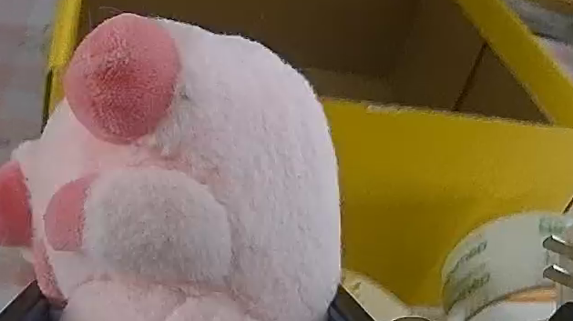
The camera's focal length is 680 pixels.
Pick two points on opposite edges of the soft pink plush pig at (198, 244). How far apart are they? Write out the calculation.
True span ≈ 5.8 cm
Endpoints: (31, 258), (341, 233)
Apparent span = √((341 - 31)² + (258 - 233)²) = 311 px
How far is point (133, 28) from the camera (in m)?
0.11
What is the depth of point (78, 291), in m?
0.12
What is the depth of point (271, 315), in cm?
11.4
